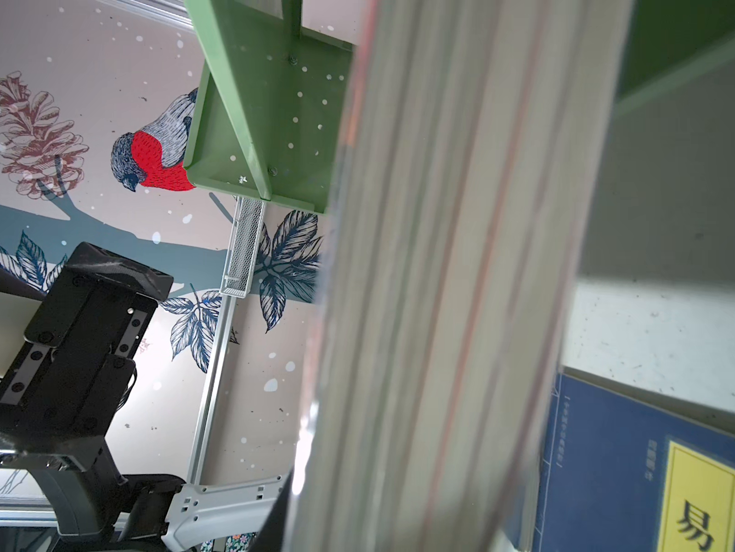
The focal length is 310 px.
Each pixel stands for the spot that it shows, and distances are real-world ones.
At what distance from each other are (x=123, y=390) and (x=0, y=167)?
2.465 feet

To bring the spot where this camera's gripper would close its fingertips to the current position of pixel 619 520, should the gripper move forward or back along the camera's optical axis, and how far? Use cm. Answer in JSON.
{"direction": "forward", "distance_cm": 9.2}

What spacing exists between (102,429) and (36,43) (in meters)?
0.855

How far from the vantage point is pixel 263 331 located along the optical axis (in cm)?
74.9

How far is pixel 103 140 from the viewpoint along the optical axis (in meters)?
0.665

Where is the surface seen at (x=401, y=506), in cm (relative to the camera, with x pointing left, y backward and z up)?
(-0.7, -6.2, -4.3)

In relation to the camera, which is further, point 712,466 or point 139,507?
point 139,507

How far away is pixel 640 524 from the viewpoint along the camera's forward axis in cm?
17.7

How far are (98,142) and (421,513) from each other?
0.904m

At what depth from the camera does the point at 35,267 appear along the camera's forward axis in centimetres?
64.6

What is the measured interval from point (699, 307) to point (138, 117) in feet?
3.044

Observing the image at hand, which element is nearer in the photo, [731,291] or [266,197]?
[731,291]

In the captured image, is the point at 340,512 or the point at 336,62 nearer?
the point at 340,512

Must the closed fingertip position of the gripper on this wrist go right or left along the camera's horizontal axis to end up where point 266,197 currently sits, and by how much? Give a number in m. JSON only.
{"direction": "left", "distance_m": 0.110}

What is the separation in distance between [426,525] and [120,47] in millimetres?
966

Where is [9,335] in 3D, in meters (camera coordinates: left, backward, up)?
(0.250, -0.215, -0.039)

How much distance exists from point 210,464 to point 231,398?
0.487 feet

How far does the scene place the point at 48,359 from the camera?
0.710 feet

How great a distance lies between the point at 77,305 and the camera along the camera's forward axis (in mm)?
226

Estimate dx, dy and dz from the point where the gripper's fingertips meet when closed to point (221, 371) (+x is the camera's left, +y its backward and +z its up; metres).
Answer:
(0.337, -0.622, -0.158)

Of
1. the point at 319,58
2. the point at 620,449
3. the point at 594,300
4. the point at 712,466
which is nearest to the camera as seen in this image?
the point at 712,466

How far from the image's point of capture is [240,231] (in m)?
0.697

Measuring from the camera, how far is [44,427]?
20.5 centimetres

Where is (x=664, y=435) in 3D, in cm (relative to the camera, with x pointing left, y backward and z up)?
(-16.4, -17.3, -8.2)

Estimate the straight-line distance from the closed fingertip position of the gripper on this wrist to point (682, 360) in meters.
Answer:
0.204

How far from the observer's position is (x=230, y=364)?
0.734 metres

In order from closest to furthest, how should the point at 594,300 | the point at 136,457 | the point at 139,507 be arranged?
the point at 594,300, the point at 139,507, the point at 136,457
